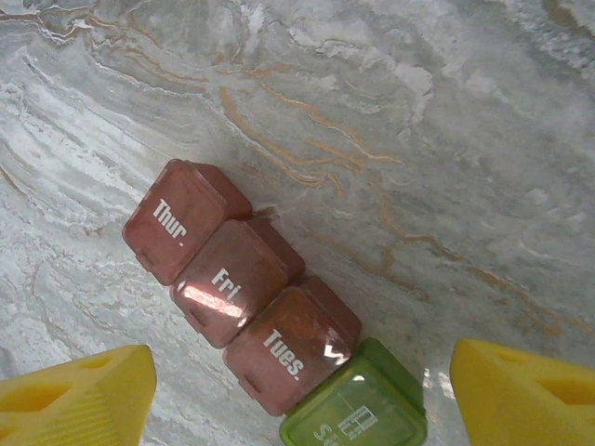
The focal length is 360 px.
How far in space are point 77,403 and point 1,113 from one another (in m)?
0.18

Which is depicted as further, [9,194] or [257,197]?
[9,194]

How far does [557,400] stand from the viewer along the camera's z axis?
0.06 m

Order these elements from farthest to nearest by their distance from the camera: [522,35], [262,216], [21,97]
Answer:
[21,97] → [262,216] → [522,35]

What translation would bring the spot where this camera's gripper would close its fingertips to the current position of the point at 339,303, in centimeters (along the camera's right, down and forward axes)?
(1.3, -0.8, 3.1)

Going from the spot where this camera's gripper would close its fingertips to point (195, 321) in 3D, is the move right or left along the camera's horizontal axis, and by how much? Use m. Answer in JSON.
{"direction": "left", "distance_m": 0.036}

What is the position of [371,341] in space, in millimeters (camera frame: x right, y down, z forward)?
(24, 40, 121)

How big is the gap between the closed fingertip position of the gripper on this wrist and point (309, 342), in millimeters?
16

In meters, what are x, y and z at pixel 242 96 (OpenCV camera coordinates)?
(-0.021, -0.047, 0.134)

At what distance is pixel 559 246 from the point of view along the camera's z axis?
0.341 feet

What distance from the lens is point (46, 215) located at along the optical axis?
17.6 cm

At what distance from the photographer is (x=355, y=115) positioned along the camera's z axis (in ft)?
0.40

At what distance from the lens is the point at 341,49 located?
12.0 cm

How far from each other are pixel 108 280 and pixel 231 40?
0.12 m

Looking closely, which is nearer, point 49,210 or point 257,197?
point 257,197

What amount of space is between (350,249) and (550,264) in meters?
0.06

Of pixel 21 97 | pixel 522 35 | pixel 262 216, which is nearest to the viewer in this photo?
pixel 522 35

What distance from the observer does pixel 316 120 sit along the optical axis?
12.5 cm

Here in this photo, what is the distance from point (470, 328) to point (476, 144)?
58mm

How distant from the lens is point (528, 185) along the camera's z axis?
10.5 centimetres

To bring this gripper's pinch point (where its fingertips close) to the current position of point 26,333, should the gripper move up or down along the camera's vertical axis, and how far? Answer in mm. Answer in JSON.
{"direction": "down", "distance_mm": 22}

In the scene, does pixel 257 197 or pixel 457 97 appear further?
pixel 257 197

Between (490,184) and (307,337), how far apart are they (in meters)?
0.07

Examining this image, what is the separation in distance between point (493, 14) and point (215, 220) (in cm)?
10.3

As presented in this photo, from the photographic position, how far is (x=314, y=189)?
12.8cm

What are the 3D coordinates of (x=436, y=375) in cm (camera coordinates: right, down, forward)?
(4.6, 5.1, 11.9)

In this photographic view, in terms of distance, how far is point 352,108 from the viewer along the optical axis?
12.1cm
